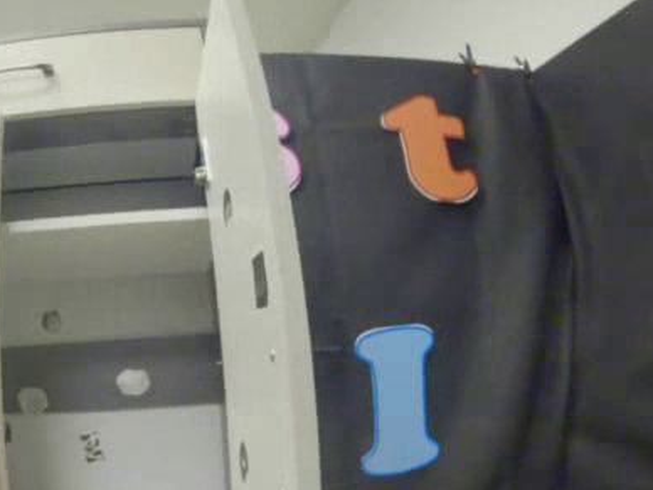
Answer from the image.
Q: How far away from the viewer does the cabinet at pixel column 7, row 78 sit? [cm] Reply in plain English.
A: The camera sees the cabinet at pixel column 7, row 78 at a depth of 57 cm.
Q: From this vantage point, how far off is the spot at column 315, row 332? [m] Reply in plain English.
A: The estimated depth of the spot at column 315, row 332 from the camera is 0.97 m.
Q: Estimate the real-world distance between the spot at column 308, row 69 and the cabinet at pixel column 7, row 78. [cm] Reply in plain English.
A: As the crow flies, the spot at column 308, row 69 to the cabinet at pixel column 7, row 78 is 77 cm.
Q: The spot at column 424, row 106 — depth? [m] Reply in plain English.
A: The depth of the spot at column 424, row 106 is 1.26 m.
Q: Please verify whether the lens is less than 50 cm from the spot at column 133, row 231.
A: no
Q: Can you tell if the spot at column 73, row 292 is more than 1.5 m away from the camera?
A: no
